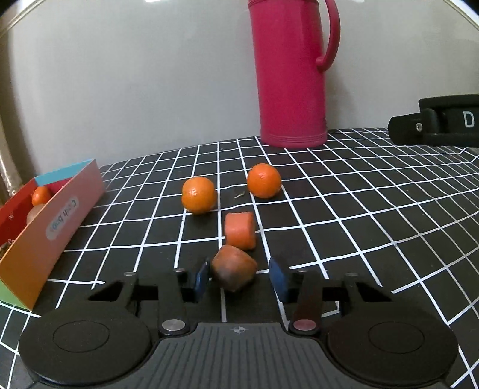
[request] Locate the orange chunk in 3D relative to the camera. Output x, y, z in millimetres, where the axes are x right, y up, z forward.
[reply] (1, -19, 170)
